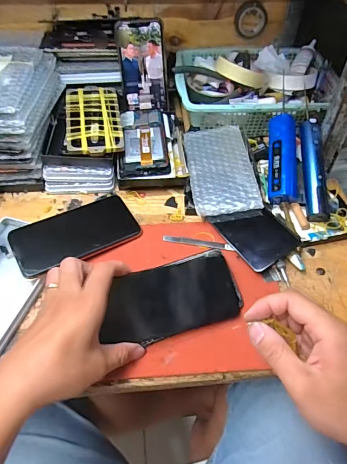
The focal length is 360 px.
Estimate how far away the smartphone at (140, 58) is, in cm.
59.9
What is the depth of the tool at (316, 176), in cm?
52.2
